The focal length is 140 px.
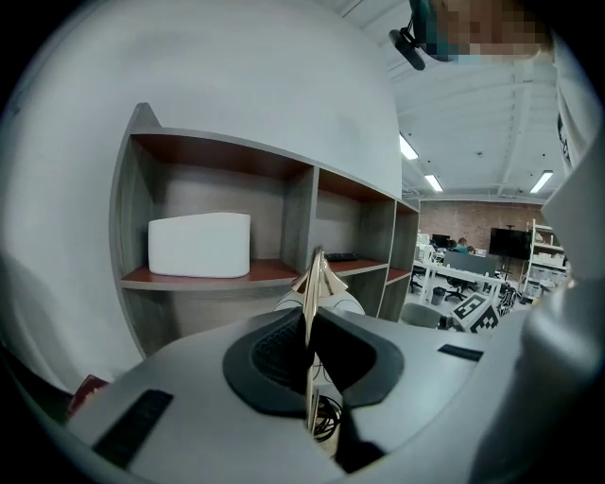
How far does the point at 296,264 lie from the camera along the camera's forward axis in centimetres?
29.3

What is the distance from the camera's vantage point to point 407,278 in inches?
22.72

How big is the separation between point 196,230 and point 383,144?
0.833 m

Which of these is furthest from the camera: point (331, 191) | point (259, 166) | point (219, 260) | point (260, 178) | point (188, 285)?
point (331, 191)

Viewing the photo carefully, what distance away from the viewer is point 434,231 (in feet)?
12.310

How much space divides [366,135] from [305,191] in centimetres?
51.5

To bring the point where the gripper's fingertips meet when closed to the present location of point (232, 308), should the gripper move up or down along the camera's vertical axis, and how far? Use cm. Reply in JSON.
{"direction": "down", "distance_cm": 12.5}

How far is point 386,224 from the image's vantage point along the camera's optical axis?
43.2 centimetres

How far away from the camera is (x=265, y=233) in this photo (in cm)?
35.5

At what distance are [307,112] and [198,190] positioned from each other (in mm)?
403

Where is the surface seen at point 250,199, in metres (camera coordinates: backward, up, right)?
(-0.327, 0.097, -0.133)

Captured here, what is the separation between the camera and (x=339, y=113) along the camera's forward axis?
433 mm

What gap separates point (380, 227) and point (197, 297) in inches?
22.47

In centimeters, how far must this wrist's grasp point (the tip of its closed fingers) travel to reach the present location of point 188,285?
17.9

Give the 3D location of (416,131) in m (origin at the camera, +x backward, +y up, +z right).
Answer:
(-1.850, 2.007, 2.073)

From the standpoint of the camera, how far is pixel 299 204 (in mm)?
292

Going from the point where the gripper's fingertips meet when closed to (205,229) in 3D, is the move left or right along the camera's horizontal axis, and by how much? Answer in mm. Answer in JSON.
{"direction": "left", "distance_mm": 157}

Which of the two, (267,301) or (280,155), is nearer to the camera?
(280,155)

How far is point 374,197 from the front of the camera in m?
0.416

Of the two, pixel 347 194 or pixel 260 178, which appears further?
pixel 347 194

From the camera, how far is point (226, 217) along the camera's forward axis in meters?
0.201

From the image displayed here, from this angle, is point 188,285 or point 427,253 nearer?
point 188,285

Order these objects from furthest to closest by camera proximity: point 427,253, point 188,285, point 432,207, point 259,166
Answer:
1. point 432,207
2. point 427,253
3. point 259,166
4. point 188,285

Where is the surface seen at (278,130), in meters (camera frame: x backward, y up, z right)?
(-0.334, 0.301, -0.073)

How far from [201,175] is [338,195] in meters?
0.399

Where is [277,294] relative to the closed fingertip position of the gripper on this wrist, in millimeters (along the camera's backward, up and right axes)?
(-272, -102, -85)

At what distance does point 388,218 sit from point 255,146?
42.8cm
